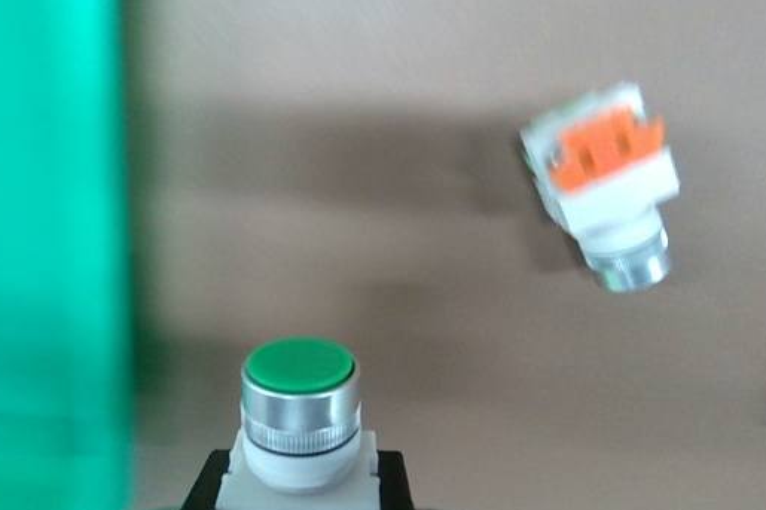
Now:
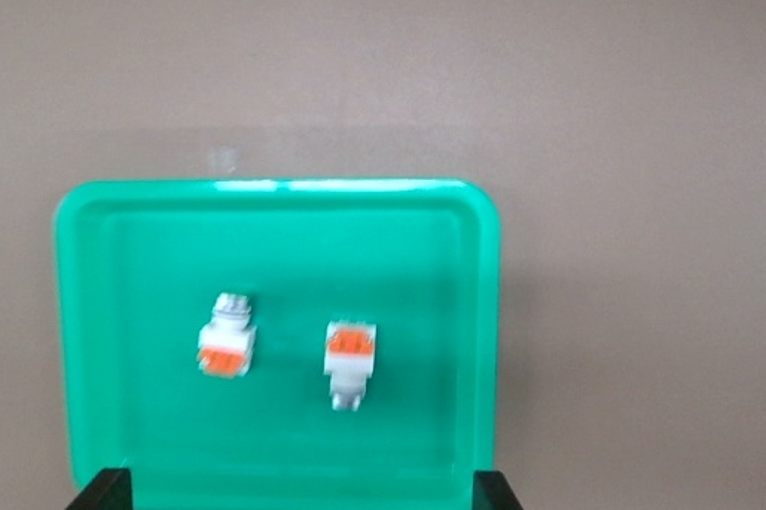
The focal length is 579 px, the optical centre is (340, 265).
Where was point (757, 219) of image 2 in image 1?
[739, 22]
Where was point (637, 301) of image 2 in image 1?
[452, 180]
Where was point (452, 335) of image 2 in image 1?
[74, 213]
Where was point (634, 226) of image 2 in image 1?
[464, 10]
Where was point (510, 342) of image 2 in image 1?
[192, 240]
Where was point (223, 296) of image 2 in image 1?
out of view
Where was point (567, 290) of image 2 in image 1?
[308, 143]
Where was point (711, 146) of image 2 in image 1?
out of view
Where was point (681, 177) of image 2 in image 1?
out of view
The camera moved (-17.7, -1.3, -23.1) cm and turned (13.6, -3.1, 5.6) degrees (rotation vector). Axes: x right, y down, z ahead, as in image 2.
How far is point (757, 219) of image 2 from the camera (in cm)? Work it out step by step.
Same point in image 1: (739, 22)
Lens distortion: small
Corrected for the turn = (739, 22) rotated by (-13.6, 3.1, -5.6) degrees = (736, 129)
Parallax in y = 129 − 219 = -90 px
Pixels from centre = 129 − 265 = -136 px
Depth = (focal length × move down − pixels from centre × move ahead) ÷ parallax = (579 × (-1.3) − (-136) × (-23.1)) ÷ (-90) = (-752.7 − 3141.6) ÷ (-90) = -3894.3 ÷ (-90) = 43.3 cm
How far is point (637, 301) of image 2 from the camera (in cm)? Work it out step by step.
Same point in image 1: (452, 180)
Lens distortion: small
Corrected for the turn = (452, 180) rotated by (-13.6, 3.1, -5.6) degrees = (482, 306)
Parallax in x = 482 − 637 = -155 px
Pixels from centre = 482 − 340 = 142 px
Depth = (focal length × move right − pixels from centre × move ahead) ÷ parallax = (579 × (-17.7) − 142 × (-23.1)) ÷ (-155) = (-10248.3 − (-3280.2)) ÷ (-155) = -6968.1 ÷ (-155) = 45.0 cm
